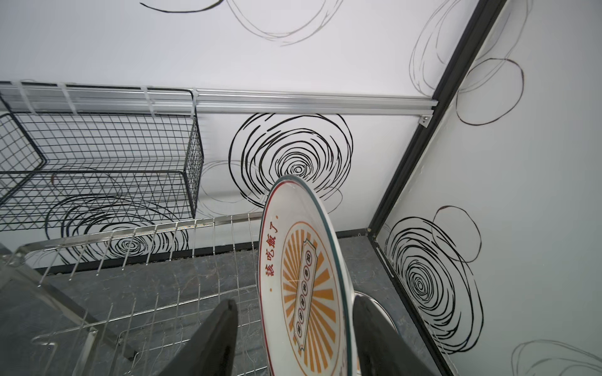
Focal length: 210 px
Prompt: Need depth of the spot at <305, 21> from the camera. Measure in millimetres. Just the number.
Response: 352

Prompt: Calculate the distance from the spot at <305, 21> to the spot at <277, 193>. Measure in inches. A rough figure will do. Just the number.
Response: 12

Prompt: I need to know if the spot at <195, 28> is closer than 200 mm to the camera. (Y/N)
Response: N

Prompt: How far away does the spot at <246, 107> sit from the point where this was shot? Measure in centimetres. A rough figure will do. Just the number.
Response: 39

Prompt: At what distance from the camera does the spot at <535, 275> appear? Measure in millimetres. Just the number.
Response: 351

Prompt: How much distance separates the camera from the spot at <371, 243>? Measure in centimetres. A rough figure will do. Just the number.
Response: 71

